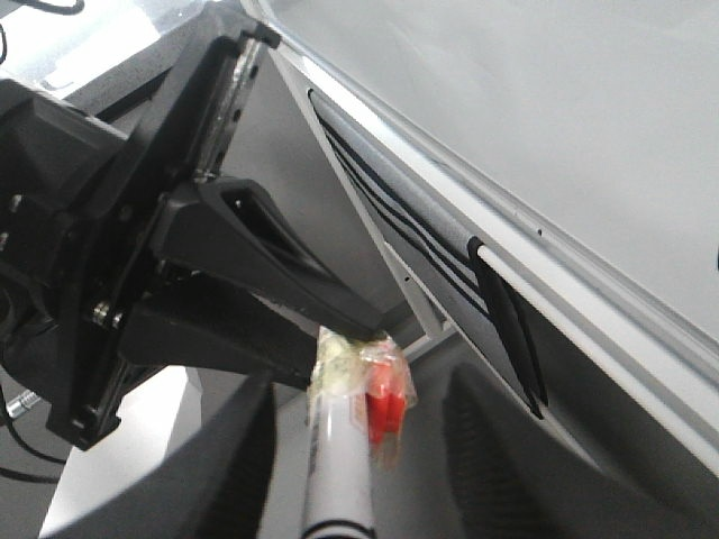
The image puts the spot at (x=308, y=210) at a depth of one hundred centimetres.
The spot at (x=153, y=454) has a depth from the camera of forty-two centimetres.
The spot at (x=370, y=190) sits sixty-seven centimetres from the camera.
In terms of distance to the camera, between the spot at (x=142, y=420) and the spot at (x=112, y=508) the larger belongs to the spot at (x=142, y=420).
The distance of the spot at (x=402, y=92) from the spot at (x=112, y=508) is about thirty-two centimetres.
Of the two, the spot at (x=402, y=92) and the spot at (x=173, y=210), the one nearest the camera is the spot at (x=173, y=210).
